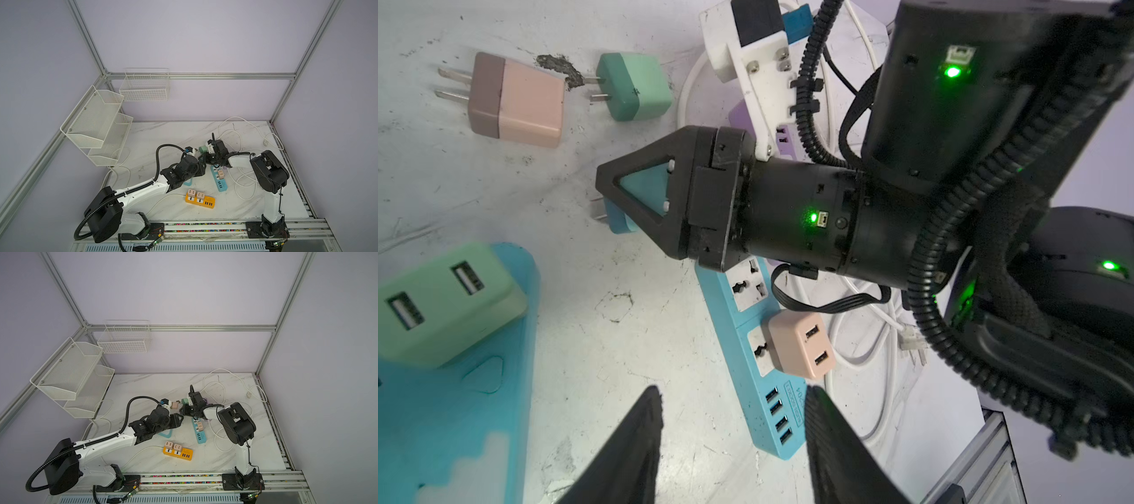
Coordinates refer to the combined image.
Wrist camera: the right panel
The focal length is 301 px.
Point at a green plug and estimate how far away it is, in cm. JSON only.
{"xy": [435, 303], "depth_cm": 10.5}
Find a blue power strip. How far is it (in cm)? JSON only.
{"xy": [763, 395], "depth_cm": 23.0}
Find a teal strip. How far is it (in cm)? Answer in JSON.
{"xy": [435, 409], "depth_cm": 12.6}
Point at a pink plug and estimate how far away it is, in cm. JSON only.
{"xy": [801, 344], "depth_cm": 20.5}
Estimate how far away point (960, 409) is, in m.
0.46
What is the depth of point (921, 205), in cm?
12.6
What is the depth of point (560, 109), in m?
0.20
